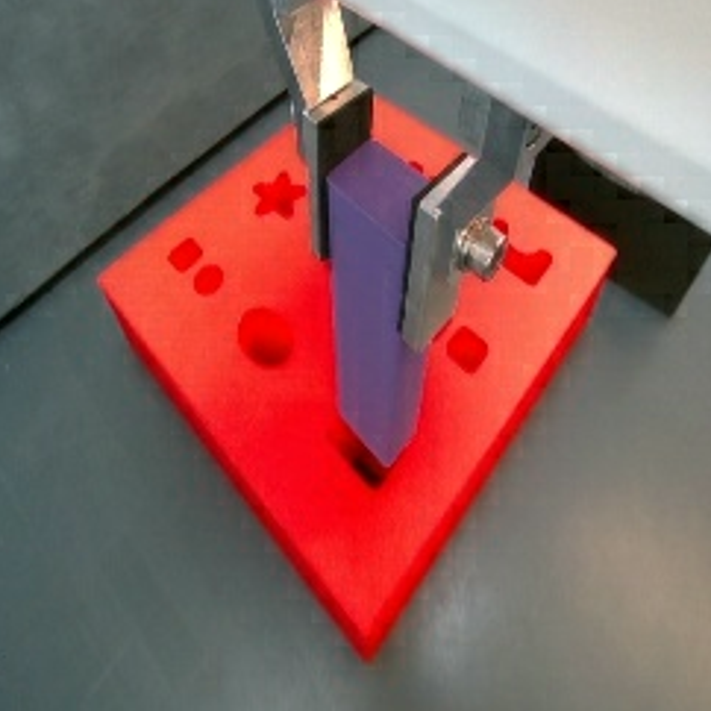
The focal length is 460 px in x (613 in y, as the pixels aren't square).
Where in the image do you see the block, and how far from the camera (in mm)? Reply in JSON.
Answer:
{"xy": [262, 430], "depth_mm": 228}

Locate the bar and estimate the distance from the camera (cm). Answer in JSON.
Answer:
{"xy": [374, 298], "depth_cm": 14.3}

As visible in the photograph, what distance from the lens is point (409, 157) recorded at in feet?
1.07

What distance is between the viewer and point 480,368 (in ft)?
0.79

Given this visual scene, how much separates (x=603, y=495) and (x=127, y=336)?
0.30 meters

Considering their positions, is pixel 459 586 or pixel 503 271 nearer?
pixel 459 586

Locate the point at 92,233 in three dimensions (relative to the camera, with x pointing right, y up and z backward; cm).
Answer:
(-20.6, 7.2, -35.7)

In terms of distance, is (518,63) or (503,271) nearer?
(518,63)

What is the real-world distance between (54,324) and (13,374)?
3.7cm

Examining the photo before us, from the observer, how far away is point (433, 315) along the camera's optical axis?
130mm

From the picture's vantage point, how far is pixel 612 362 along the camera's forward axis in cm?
30.1

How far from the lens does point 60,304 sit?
33.8 centimetres

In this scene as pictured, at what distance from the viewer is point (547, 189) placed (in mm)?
333

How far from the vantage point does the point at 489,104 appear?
10.4cm

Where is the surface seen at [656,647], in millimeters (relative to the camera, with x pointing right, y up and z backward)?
(147, -107, -223)

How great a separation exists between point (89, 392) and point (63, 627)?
11.4cm

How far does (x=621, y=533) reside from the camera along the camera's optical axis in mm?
249

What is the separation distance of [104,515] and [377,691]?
17.0 cm

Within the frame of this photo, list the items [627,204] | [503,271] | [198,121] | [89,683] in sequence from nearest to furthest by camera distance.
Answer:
[89,683] < [503,271] < [627,204] < [198,121]
